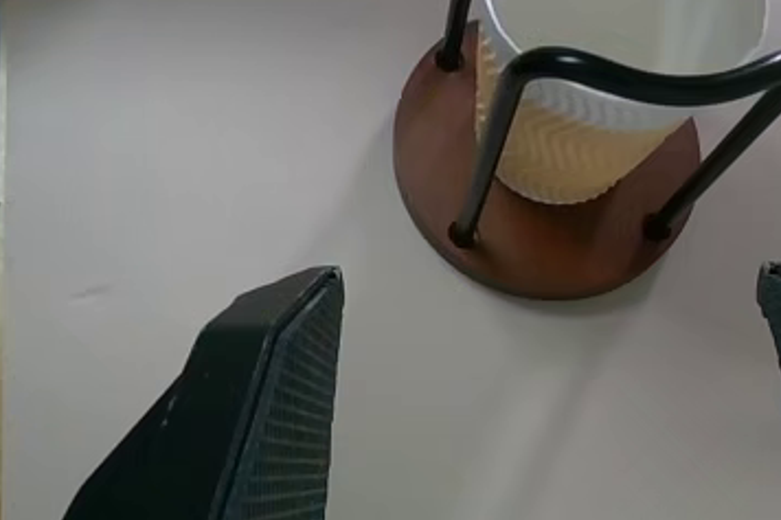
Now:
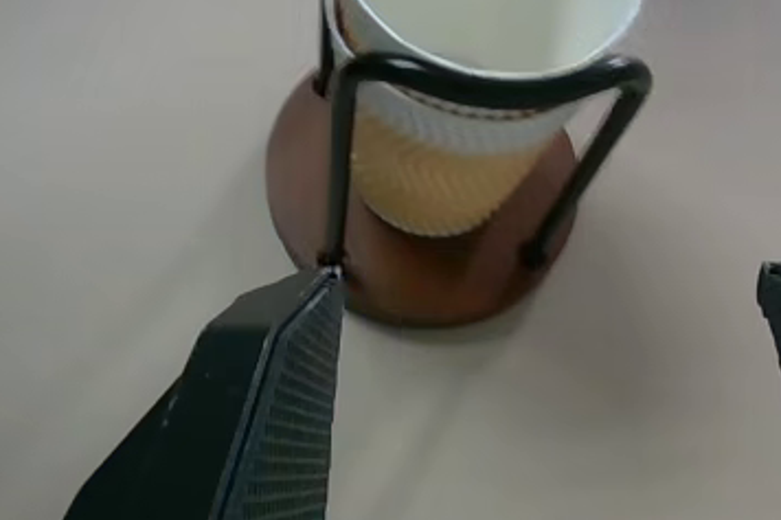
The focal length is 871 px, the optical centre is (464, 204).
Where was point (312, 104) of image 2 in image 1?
[437, 77]
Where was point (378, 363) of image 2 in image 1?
[511, 334]
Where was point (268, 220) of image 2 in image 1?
[400, 195]
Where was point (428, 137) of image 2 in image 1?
[581, 128]
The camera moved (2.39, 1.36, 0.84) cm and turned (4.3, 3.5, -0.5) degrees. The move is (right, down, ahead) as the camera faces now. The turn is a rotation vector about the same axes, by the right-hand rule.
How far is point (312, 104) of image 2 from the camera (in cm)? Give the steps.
In image 1: (437, 77)
Lens distortion: small
Corrected for the turn = (437, 77) rotated by (-4.3, -3.5, 0.5) degrees = (385, 142)
Disparity in x = 385 - 312 = 73 px
Pixels from centre = 385 - 464 = -79 px
Depth = (focal length × move right - pixels from centre × move ahead) / disparity = (871 × 2.39 - (-79) × 0.84) / 73 = (2081.69 - (-66.36)) / 73 = 2148.05 / 73 = 29.4 cm
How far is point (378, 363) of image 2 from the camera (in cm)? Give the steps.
In image 1: (511, 334)
Lens distortion: small
Corrected for the turn = (511, 334) rotated by (-4.3, -3.5, 0.5) degrees = (457, 402)
Disparity in x = 457 - 378 = 79 px
Pixels from centre = 457 - 464 = -7 px
Depth = (focal length × move right - pixels from centre × move ahead) / disparity = (871 × 2.39 - (-7) × 0.84) / 79 = (2081.69 - (-5.88)) / 79 = 2087.57 / 79 = 26.4 cm
